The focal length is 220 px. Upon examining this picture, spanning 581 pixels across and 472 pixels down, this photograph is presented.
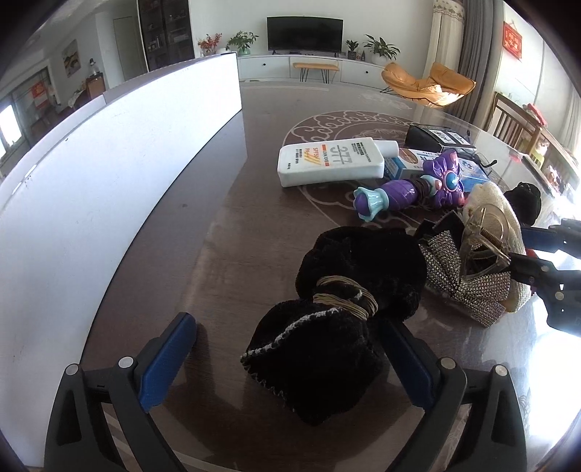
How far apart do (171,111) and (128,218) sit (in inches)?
4.00

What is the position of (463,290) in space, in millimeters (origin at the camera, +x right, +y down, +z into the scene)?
(109, 23, 103)

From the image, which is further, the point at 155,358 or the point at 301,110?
the point at 301,110

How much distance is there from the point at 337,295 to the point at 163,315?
0.329 ft

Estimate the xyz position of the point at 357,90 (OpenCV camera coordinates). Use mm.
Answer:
(170, -378, 400)

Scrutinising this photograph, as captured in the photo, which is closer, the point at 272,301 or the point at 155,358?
the point at 155,358

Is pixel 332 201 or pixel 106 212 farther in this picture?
pixel 332 201

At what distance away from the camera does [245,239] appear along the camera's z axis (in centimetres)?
14.8

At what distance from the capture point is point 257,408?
0.089 metres

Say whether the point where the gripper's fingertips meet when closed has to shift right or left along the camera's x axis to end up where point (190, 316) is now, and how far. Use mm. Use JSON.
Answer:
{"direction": "left", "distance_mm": 49}

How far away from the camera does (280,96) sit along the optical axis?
1.111 feet

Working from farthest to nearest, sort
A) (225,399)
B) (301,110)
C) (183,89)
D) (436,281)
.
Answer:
(301,110), (183,89), (436,281), (225,399)

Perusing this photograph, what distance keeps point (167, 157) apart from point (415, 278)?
208 millimetres

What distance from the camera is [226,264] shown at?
0.137 m

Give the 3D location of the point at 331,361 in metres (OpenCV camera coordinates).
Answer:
(0.016, 0.037, 0.069)

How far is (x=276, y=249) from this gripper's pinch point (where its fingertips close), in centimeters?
3.9

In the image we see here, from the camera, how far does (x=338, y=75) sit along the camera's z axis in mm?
1923

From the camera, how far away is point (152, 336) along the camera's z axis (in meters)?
0.109

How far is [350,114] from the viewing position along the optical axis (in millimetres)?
287

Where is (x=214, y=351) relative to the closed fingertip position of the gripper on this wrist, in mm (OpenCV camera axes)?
(-37, 17, -24)

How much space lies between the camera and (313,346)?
0.072m

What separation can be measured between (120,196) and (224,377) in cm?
13.7

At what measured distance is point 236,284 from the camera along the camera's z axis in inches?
5.09

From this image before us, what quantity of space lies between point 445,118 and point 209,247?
57.4 cm

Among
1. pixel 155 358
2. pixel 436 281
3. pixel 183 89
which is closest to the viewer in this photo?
pixel 155 358

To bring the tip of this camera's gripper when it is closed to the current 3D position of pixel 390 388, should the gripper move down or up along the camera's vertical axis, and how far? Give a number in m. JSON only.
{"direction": "down", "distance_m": 0.036}

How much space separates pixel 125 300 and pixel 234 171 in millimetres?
143
